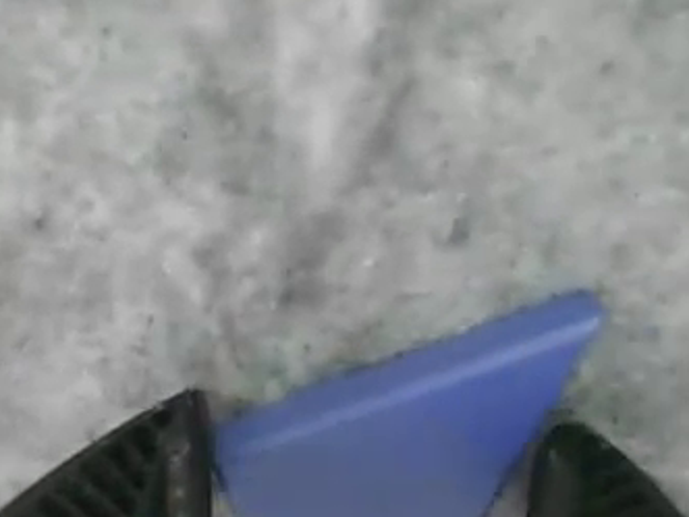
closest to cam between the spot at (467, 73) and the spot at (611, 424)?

It looks like the spot at (467, 73) is nearer.

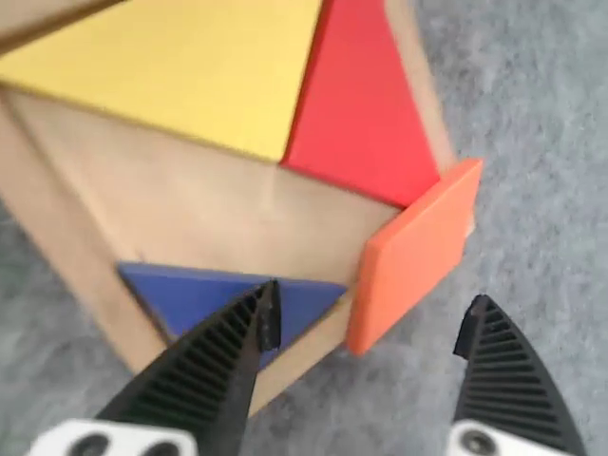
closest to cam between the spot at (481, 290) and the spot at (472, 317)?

It looks like the spot at (472, 317) is nearer.

